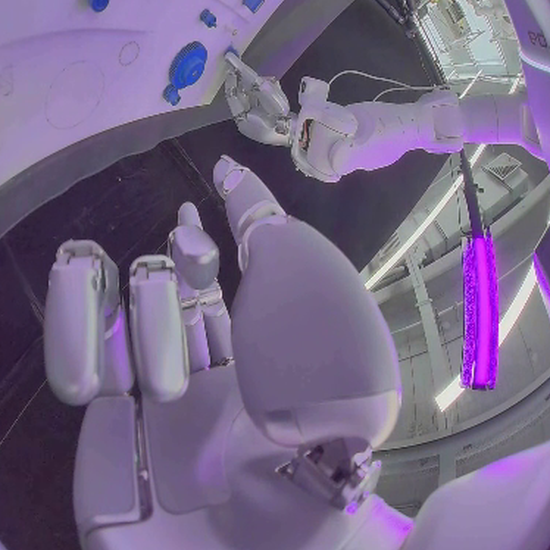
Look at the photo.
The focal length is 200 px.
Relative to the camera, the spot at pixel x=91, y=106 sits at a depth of 0.110 metres.
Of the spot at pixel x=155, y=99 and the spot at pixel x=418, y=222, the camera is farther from the spot at pixel x=418, y=222.
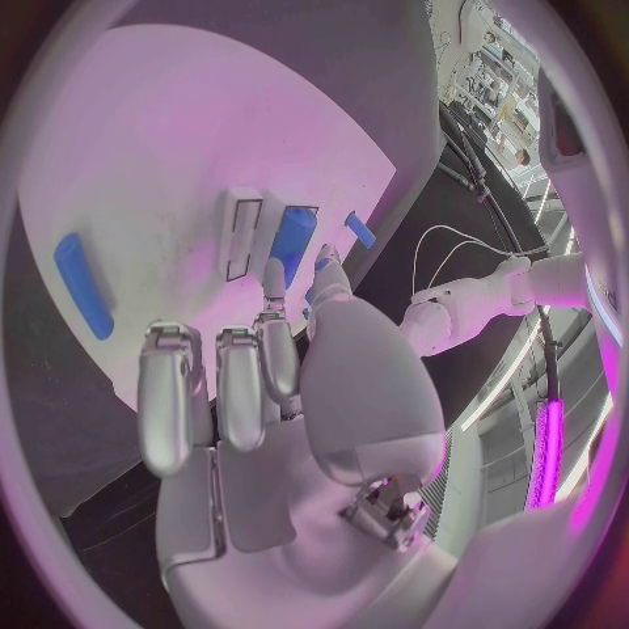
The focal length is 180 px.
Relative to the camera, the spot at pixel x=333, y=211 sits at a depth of 0.195 metres.
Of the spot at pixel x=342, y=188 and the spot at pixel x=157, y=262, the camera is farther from the spot at pixel x=342, y=188.
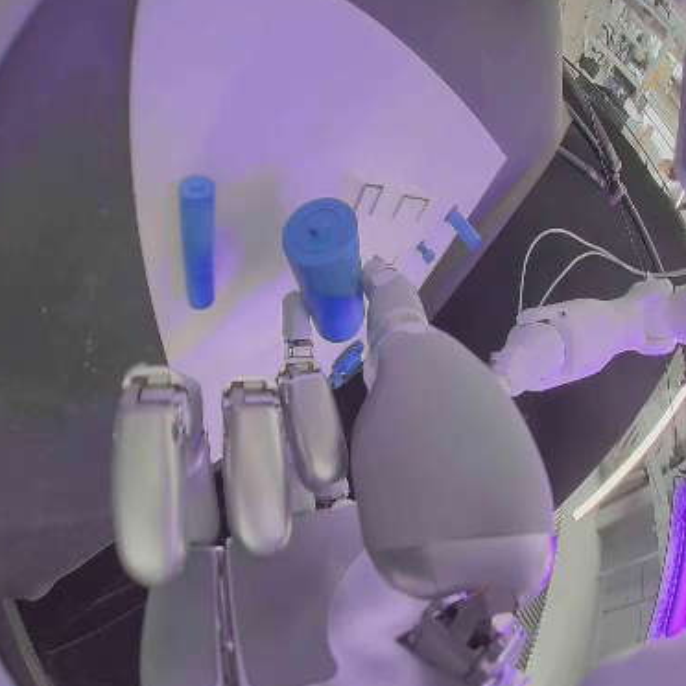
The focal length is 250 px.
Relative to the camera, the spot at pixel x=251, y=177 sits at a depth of 0.101 metres.
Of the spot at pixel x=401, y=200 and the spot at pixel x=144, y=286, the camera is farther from the spot at pixel x=401, y=200.
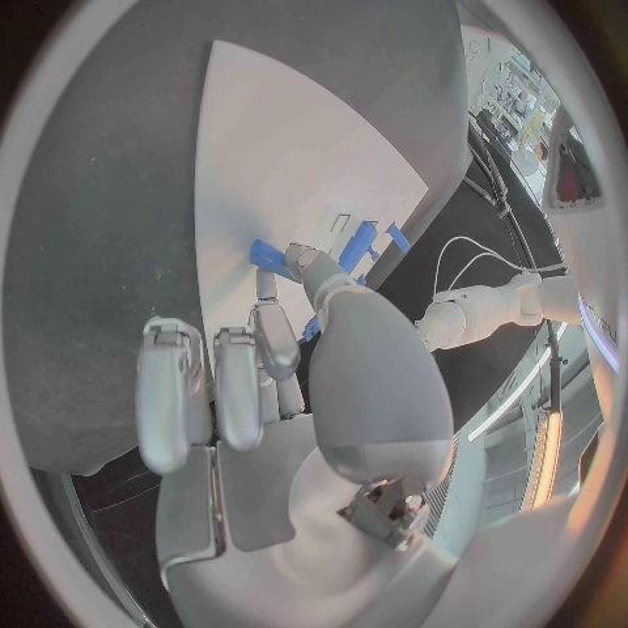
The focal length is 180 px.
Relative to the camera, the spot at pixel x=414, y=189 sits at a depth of 0.236 metres.
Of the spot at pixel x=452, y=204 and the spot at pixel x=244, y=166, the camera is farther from the spot at pixel x=452, y=204.
